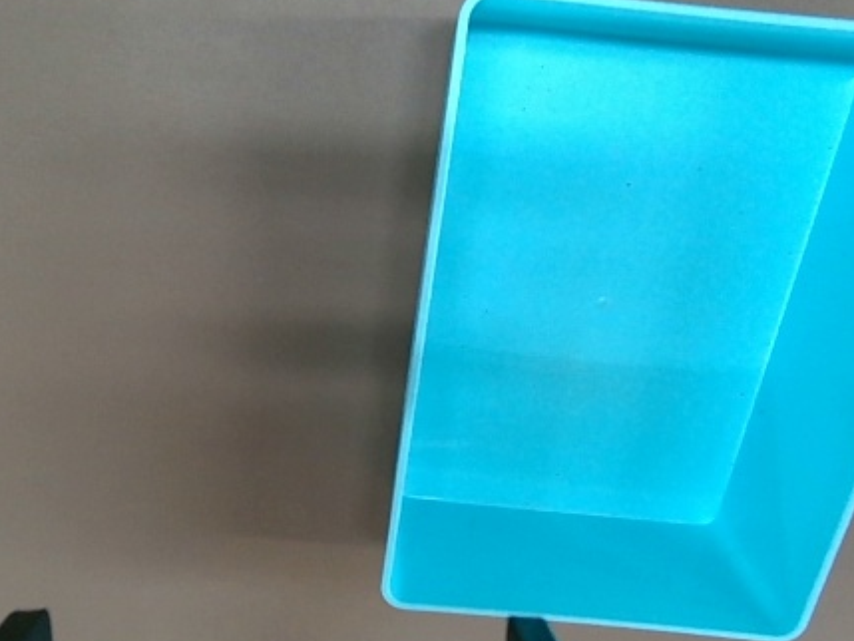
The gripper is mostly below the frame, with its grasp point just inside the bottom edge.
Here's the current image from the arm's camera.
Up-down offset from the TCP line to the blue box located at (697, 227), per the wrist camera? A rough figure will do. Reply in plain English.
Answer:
You need 10 centimetres up.
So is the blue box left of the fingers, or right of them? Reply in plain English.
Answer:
Confirmed: right.
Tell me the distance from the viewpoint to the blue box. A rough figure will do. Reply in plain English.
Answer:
45 centimetres, roughly.
